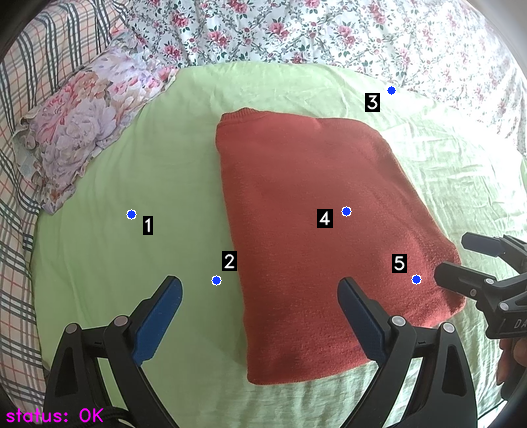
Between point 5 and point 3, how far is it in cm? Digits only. 41.1
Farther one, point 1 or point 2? point 1
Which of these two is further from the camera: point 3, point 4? point 3
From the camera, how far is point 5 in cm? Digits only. 15.1
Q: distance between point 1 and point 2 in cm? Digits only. 15.8
